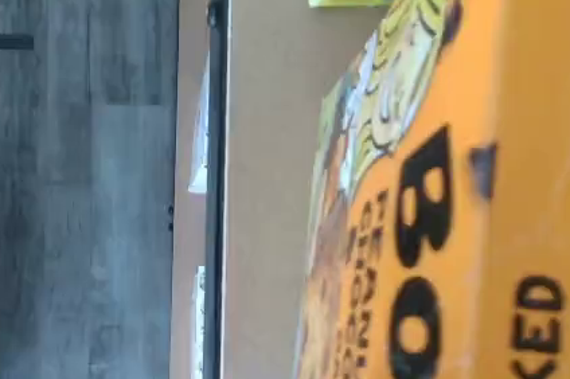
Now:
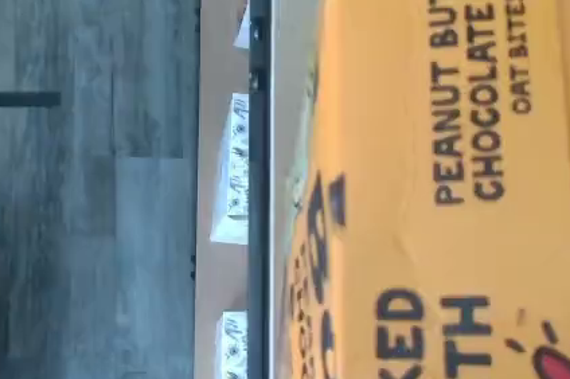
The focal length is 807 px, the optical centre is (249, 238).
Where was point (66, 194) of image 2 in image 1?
[40, 142]
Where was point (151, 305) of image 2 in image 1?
[128, 258]
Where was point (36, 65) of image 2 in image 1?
[8, 5]
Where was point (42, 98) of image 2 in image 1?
[14, 41]
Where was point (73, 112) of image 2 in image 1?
[47, 56]
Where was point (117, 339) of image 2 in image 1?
[93, 292]
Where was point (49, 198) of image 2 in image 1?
[22, 146]
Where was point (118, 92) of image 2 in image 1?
[95, 35]
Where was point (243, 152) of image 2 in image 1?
hidden
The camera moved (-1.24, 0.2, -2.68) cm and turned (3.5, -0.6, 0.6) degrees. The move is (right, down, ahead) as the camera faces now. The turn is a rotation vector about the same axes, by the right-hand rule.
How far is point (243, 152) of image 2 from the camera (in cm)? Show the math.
Match in image 1: hidden, so can't triangulate
Estimated depth ≈ 74.9 cm
